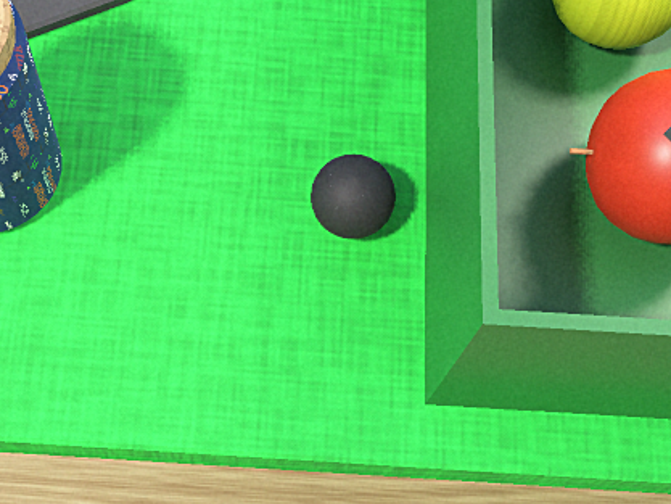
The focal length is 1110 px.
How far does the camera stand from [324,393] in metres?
0.505

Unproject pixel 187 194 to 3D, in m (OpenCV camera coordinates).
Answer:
(-0.072, -0.028, 0.535)

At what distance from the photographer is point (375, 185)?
50.4cm

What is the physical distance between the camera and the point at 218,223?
1.742 feet

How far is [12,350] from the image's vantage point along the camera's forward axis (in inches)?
19.62

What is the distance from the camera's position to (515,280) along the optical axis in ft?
1.743

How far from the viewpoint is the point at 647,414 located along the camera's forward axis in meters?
0.510

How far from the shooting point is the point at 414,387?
0.510 metres

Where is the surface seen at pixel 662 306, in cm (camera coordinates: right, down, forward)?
(15.4, 2.6, 53.4)

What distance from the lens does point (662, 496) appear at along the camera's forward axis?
1.277 m

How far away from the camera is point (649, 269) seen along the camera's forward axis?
1.772ft
